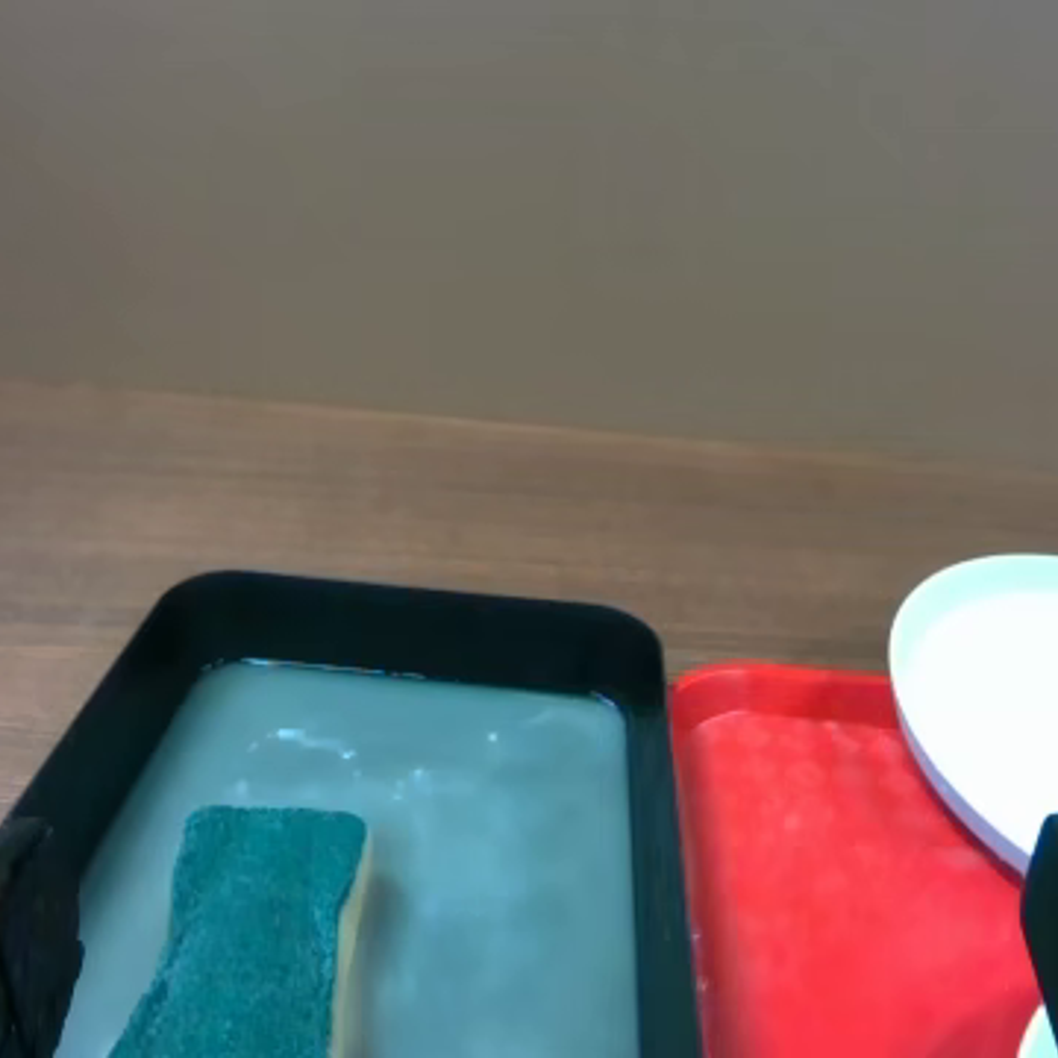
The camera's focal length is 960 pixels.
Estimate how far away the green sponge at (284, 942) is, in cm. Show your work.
Actual size ≈ 4.8 cm
Edges: (171, 927), (351, 951)
Size in pixels = √((351 - 171)² + (951 - 927)²) = 182 px
Depth = focal length × actual size / size in pixels = 960 × 4.8 / 182 = 25.3 cm
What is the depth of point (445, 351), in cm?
60.6
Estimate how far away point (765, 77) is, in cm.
51.4
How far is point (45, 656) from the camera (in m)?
0.387
